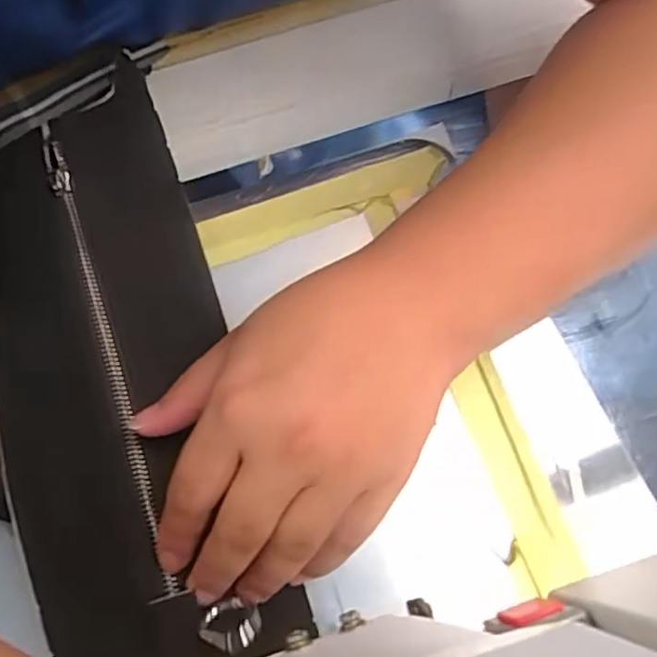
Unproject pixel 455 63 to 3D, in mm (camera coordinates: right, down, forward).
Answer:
(71, -151, 389)

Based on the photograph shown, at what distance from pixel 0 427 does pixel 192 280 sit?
4.53 inches

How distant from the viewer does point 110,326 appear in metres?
0.297

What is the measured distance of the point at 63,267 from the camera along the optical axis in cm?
30.8

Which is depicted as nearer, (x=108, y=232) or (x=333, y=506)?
(x=333, y=506)

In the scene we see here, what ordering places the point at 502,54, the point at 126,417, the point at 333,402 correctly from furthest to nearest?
the point at 502,54, the point at 126,417, the point at 333,402

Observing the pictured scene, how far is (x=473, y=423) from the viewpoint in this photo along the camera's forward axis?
1.011ft

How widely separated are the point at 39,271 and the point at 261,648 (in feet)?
0.685

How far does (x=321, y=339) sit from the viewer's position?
9.20 inches

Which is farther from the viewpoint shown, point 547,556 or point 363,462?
point 547,556

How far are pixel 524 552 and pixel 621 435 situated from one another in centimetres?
7.3

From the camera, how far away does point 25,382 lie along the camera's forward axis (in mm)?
284

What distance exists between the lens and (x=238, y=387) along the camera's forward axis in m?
0.233

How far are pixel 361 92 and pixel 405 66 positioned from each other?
1.34 inches

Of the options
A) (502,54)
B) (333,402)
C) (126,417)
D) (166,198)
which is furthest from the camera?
(502,54)

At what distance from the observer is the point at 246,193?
0.329m

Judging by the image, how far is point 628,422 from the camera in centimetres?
31.1

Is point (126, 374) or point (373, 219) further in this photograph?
point (373, 219)

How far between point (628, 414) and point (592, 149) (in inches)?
5.08

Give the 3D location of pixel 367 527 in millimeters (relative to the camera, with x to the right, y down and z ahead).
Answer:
(15, 81, 248)

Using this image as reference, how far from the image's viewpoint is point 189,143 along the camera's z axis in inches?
14.13

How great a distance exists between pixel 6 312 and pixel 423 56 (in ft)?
0.920

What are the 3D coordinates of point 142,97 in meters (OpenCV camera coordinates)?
(-0.098, -0.119, 0.327)
